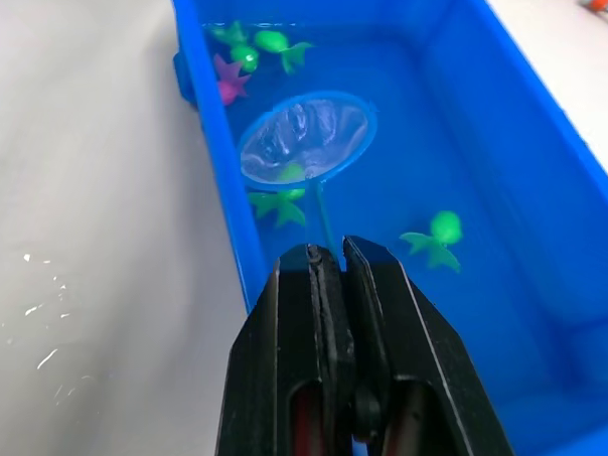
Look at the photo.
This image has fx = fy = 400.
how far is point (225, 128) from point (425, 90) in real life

0.187 m

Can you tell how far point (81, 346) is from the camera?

I'd say 0.184 m.

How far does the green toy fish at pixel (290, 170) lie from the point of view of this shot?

The camera is 0.204 m from the green toy fish at pixel (290, 170).

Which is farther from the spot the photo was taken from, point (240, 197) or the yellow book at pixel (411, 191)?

This image doesn't seem to have a yellow book in it.

